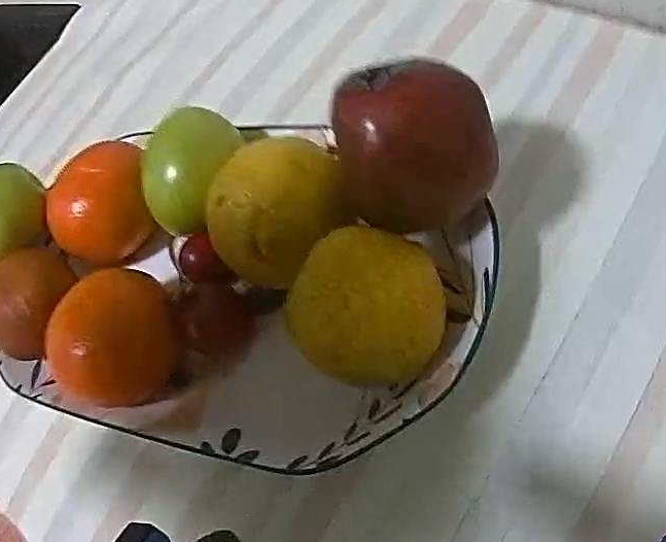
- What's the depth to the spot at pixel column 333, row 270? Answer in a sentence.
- The depth is 21.6 centimeters.
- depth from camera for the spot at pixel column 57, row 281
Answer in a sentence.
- I'd say 29.2 centimeters.
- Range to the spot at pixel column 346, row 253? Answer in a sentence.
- It's roughly 21.7 centimeters from the lens.
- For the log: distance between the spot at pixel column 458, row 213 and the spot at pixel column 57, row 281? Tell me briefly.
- ~19.3 centimeters
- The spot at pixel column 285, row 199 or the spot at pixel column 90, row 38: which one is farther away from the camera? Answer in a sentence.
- I'd go with the spot at pixel column 90, row 38.
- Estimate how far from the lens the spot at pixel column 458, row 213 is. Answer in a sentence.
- I'd say 22.7 centimeters.
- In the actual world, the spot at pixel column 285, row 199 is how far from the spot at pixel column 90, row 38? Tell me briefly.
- Roughly 36.9 centimeters.
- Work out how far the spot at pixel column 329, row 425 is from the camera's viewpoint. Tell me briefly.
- Depth: 24.2 centimeters.
